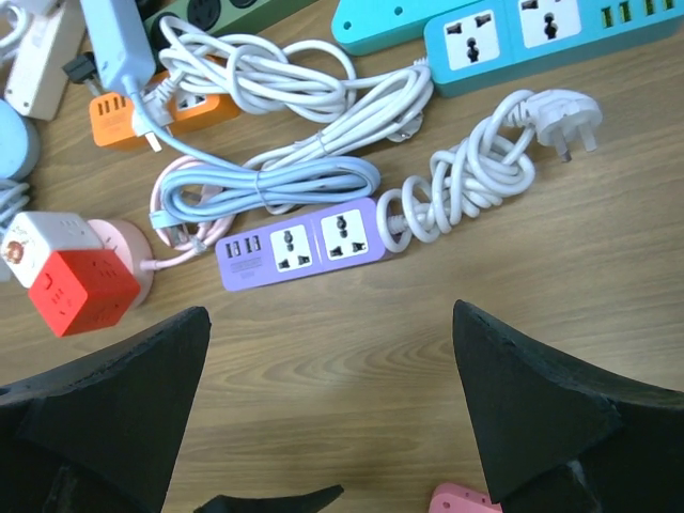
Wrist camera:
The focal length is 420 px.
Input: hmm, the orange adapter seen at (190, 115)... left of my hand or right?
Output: left
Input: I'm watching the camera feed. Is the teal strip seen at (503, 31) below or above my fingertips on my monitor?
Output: above
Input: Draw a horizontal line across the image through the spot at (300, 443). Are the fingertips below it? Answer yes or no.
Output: no
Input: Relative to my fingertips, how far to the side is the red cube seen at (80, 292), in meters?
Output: 0.223 m left
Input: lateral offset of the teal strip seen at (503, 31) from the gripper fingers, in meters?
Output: 0.115 m right
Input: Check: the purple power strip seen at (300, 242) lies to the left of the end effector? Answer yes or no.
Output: yes
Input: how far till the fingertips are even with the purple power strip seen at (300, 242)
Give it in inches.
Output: approximately 5.9 in
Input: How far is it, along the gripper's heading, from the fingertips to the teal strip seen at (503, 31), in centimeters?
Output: approximately 21.9 cm
